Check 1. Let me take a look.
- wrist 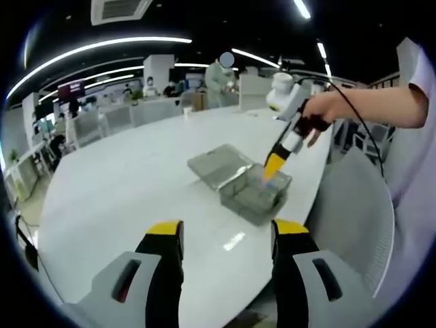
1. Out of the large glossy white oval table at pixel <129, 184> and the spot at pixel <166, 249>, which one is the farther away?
The large glossy white oval table at pixel <129, 184>.
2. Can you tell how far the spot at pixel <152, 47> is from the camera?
3322 millimeters.
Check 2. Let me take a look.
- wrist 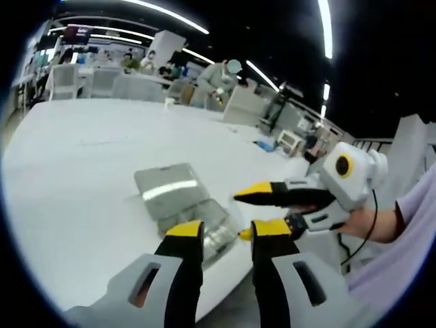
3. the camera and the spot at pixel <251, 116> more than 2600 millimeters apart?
No.
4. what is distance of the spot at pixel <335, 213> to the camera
124 millimeters.
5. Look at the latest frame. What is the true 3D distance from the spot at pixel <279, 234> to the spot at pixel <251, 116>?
1670 millimeters.
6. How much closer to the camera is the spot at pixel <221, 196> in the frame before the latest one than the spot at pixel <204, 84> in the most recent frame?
1077 millimeters.
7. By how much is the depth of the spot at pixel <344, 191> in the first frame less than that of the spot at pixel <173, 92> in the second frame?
2399 millimeters.
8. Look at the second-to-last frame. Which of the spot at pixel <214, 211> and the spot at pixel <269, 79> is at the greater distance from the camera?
The spot at pixel <269, 79>.
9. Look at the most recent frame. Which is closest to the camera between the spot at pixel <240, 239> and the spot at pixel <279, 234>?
The spot at pixel <279, 234>.
